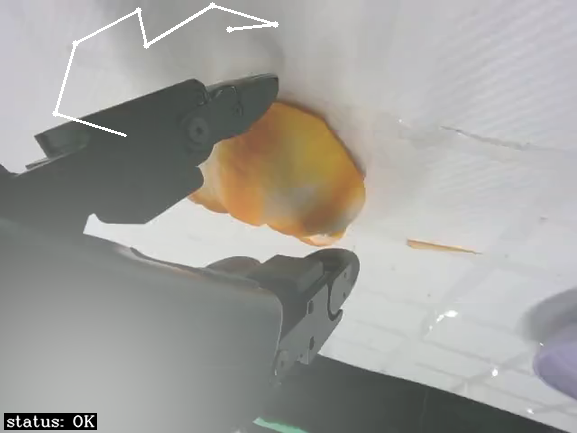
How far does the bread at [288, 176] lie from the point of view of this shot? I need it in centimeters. Around 15.8cm.
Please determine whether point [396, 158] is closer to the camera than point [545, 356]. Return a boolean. True
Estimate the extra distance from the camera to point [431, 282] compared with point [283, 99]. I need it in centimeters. Around 9.6cm.
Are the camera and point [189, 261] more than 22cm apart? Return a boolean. True
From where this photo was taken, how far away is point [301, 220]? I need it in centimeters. Around 17.1cm.
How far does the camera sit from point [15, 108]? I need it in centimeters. Around 24.2cm.
